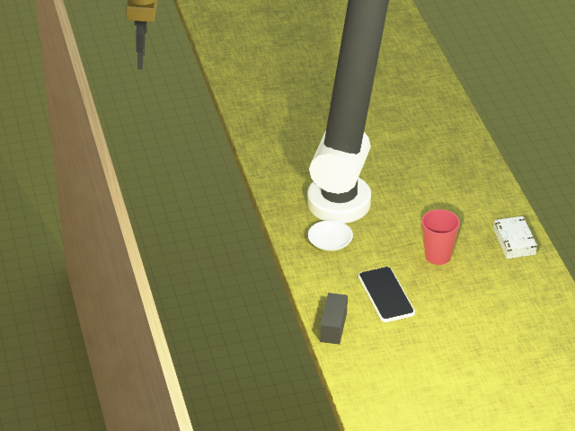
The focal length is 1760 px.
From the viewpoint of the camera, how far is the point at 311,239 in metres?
3.597

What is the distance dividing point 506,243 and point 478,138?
0.382 metres

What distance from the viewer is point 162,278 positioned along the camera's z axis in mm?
4877

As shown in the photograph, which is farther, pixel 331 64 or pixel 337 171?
pixel 331 64

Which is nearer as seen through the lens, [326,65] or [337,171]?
[337,171]

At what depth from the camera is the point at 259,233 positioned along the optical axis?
5020 mm

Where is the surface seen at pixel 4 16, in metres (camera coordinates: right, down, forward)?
(-0.938, -0.661, 5.858)

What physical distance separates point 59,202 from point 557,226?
142.0 centimetres

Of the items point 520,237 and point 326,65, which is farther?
point 326,65

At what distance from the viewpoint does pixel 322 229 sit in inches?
142.91

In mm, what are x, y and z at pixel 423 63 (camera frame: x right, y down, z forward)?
(316, -353, 4093)

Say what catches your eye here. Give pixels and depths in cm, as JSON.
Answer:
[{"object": "box", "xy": [515, 237], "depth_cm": 358.4}, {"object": "phone", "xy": [386, 294], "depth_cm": 348.4}]

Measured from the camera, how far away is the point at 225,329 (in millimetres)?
4722

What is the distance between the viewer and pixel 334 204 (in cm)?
365.2

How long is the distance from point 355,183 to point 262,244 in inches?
56.00

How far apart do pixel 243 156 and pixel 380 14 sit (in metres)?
0.610

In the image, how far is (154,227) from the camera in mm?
5042

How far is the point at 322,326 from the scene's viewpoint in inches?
132.46
